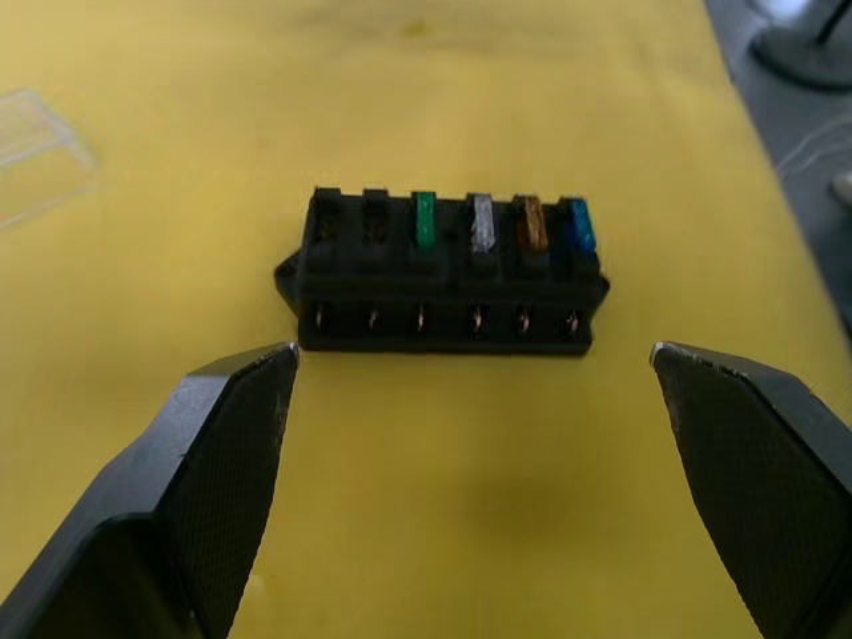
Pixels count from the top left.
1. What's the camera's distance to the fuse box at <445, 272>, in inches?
6.2 inches
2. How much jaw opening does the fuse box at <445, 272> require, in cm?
4.9 centimeters
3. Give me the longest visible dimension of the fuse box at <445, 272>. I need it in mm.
105 millimeters
